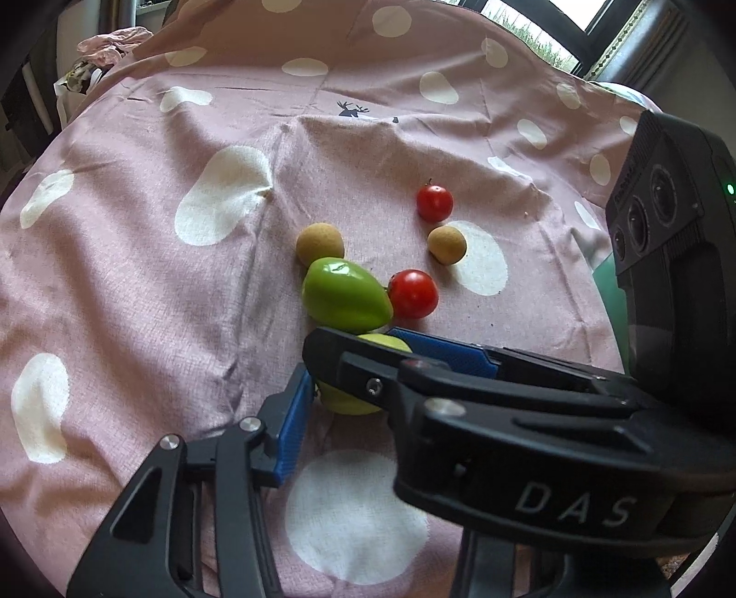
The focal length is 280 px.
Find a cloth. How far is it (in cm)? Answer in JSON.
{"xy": [152, 275], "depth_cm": 10.8}
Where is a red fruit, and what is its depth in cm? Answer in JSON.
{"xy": [412, 289], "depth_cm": 14.6}
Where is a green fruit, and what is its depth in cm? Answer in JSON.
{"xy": [341, 293], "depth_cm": 12.2}
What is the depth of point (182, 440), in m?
0.068
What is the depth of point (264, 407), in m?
0.090
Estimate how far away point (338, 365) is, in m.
0.092
